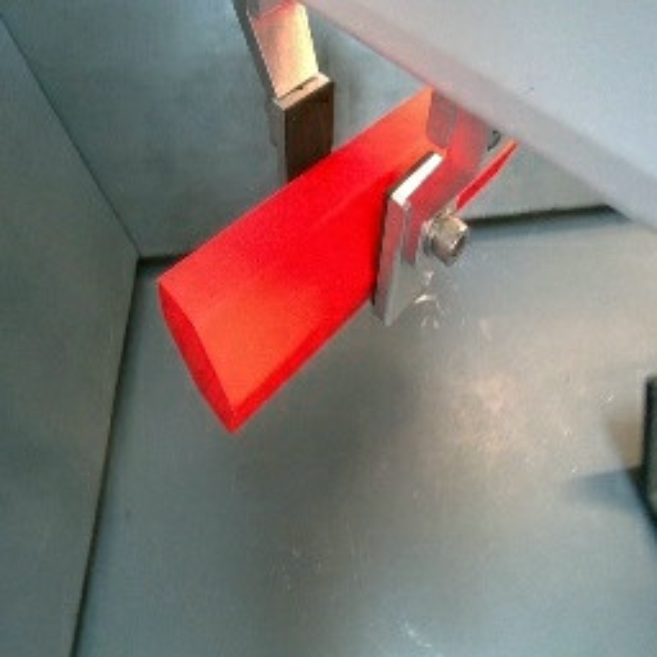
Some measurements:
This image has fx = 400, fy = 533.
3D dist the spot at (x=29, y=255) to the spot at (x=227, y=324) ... 14.3 centimetres.
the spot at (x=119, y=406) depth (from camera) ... 20.9 centimetres.
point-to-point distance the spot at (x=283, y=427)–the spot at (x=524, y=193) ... 20.2 centimetres.
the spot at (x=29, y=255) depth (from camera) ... 19.1 centimetres.
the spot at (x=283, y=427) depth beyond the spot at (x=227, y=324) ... 9.3 centimetres.
